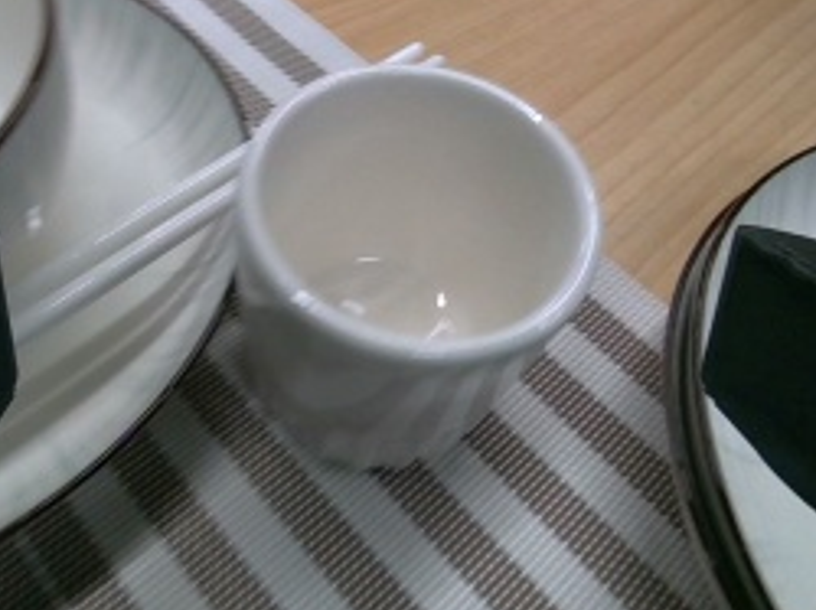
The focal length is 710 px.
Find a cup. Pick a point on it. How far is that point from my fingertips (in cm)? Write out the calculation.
Where the fingertips would meet: pixel (375, 268), depth ≈ 11.2 cm
Cup: pixel (416, 256), depth ≈ 17.8 cm
Forward = object depth − fingertip depth = 17.8 − 11.2 = 6.6 cm
Right of the fingertips ≈ 1.6 cm
Down from the fingertips ≈ -0.2 cm
Distance = √(forward² + right² + down²) = √(6.6² + 1.6² + (-0.2)²) = 6.8 cm
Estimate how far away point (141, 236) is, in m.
0.155
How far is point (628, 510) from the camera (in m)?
0.162
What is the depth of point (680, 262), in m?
0.201
